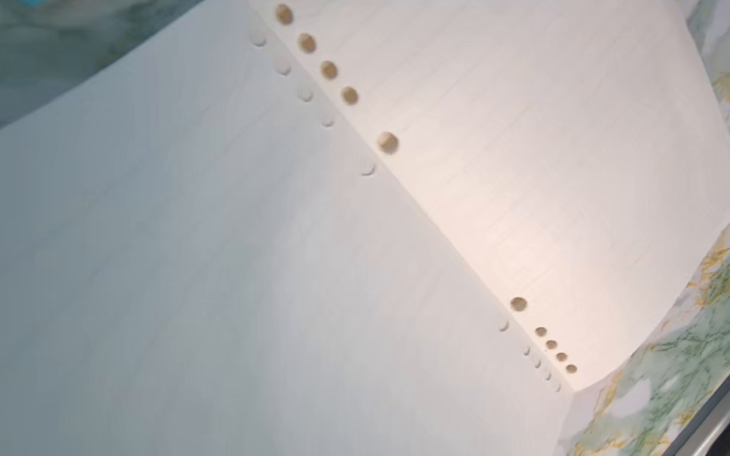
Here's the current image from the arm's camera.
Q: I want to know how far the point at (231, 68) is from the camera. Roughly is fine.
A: The point at (231, 68) sits about 18 centimeters away.
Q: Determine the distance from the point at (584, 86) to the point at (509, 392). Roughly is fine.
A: My estimate is 13 centimeters.
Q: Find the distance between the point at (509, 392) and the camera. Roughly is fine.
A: It's about 22 centimeters away.
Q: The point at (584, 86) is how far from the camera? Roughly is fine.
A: About 21 centimeters.
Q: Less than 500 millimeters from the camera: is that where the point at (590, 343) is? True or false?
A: True.
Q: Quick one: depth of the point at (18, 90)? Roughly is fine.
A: That's 17 centimeters.
